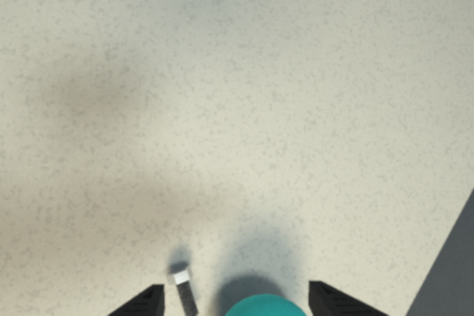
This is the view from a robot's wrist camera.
Does the ray from the fingers go within 2 cm of point (230, 155)? Yes or no? no
Does the ray from the fingers go within 3 cm of the bolt? Yes or no? no
To get the tool pointing straight at point (261, 10), which way do I go and by how much? 3.7 cm right; 14.9 cm up
How far back from the lens is the bolt? about 24.5 cm
How deep is point (261, 10) relative to the fingertips, in the gripper's pointing direction? about 20.8 cm
Along the approach direction, how far is point (230, 155) past the fingertips? about 15.8 cm
